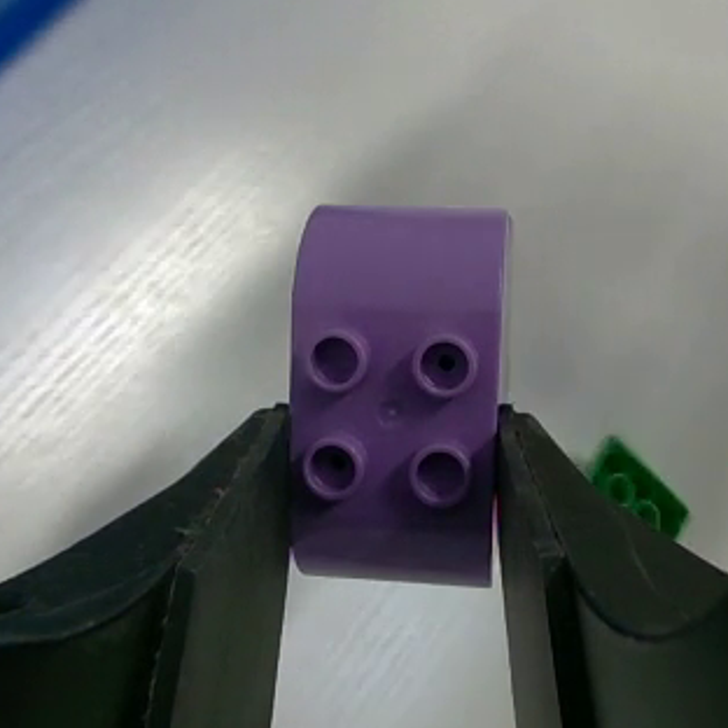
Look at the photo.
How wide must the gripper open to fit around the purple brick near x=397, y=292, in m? 0.031 m
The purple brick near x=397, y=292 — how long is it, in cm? 5.7 cm
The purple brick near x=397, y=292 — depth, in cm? 13.7 cm
